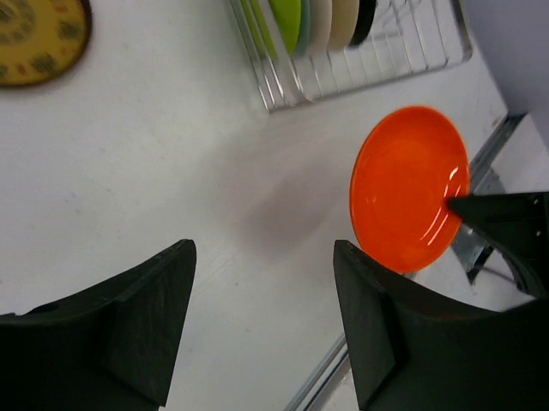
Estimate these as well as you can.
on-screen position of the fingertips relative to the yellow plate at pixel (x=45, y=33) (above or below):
Below.
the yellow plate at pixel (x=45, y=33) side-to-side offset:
Left: 210 mm.
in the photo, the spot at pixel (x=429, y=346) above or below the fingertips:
Below.
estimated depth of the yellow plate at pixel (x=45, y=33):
309 mm.
